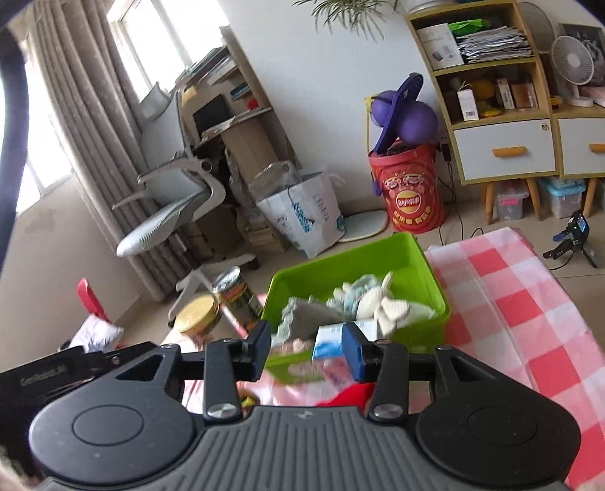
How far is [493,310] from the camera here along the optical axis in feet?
1.02

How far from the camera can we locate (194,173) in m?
1.15

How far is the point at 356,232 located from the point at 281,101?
753 mm

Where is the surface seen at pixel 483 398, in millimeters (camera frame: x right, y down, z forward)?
(44, 34, 54)

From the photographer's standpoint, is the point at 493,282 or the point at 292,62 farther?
the point at 292,62

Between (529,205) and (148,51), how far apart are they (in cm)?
258.5

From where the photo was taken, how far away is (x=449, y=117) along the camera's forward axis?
29.66 inches

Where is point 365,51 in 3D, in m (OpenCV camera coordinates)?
(0.245, -0.845, 0.879)

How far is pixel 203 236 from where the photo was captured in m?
1.75

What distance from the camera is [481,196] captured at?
3.367ft

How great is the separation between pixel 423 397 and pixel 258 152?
1.36m

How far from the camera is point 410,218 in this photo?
3.461 feet

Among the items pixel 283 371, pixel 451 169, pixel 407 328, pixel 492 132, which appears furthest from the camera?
pixel 451 169

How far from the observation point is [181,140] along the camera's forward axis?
1.10m

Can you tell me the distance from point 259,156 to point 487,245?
1.22m

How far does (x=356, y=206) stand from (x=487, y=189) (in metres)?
0.70

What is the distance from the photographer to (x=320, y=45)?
94.3 cm

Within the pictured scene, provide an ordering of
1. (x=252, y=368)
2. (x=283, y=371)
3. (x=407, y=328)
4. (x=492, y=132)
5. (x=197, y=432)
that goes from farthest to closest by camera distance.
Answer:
(x=492, y=132), (x=283, y=371), (x=407, y=328), (x=252, y=368), (x=197, y=432)

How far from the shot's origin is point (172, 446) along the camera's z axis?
41mm

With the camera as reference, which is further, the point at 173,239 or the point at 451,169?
the point at 173,239

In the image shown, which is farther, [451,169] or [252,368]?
[451,169]

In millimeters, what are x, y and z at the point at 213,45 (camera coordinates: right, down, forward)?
(-539, -1277, 1232)

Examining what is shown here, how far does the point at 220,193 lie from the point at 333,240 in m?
0.56
